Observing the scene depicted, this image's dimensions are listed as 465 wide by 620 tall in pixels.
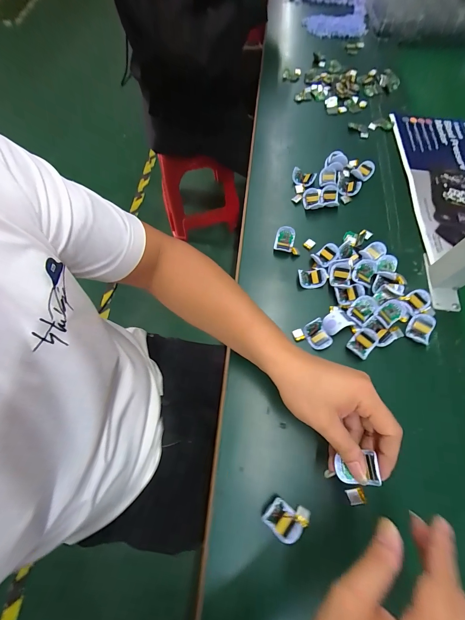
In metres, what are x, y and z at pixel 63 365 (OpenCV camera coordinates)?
(-0.156, 0.051, 0.252)

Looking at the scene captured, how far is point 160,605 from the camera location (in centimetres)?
91.5

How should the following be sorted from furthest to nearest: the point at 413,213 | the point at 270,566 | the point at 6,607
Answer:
the point at 6,607, the point at 413,213, the point at 270,566

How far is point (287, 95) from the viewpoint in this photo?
2.108 feet

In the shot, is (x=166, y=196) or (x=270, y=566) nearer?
(x=270, y=566)

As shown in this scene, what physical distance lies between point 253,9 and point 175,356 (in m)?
0.79

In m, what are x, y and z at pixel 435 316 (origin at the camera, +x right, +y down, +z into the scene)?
(0.295, 0.009, 0.397)

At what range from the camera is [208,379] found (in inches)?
19.85

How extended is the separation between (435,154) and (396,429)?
1.833 feet

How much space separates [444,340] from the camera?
0.39 m

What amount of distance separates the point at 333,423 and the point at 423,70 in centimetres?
94.6

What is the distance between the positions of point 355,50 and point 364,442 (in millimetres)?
908

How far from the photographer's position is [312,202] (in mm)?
482

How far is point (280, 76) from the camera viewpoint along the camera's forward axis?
26.51 inches

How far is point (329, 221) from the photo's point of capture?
0.50m

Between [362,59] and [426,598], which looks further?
[362,59]

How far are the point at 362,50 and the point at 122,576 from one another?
178.7 centimetres

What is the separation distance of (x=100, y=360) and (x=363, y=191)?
0.51 metres

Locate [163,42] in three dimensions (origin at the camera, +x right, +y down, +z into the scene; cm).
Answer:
(-17.5, -67.7, 69.3)

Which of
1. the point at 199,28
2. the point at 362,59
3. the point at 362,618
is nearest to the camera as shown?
the point at 362,618

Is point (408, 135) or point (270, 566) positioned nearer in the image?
point (270, 566)

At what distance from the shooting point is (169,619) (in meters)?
0.89

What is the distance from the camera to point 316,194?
49.7 cm
